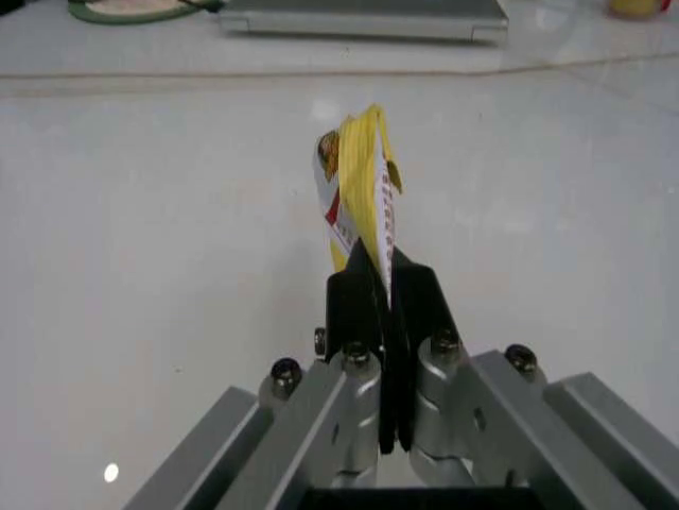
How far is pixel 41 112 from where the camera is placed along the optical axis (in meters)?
0.29

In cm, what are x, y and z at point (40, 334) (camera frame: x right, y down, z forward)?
(-14.1, 2.7, 16.2)

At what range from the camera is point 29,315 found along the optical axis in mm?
168

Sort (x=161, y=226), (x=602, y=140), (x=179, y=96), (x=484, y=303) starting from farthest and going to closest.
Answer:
(x=179, y=96), (x=602, y=140), (x=161, y=226), (x=484, y=303)

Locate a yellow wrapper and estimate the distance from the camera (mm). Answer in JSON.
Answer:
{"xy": [364, 197], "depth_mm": 120}

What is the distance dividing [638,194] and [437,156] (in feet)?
0.41

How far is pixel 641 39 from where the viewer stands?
0.35m

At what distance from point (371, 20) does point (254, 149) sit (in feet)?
0.61

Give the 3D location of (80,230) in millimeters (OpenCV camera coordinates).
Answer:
(-153, -13, 202)

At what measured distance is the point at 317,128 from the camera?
0.861ft

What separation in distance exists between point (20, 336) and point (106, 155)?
12.1 centimetres

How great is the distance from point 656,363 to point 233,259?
20.2 cm

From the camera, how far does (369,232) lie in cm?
11.8

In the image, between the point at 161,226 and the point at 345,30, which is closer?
the point at 161,226

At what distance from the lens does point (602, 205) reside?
0.21 m

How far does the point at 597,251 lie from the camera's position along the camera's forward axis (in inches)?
7.27

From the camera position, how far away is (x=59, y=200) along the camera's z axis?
0.22 metres

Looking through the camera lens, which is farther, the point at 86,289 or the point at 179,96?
the point at 179,96
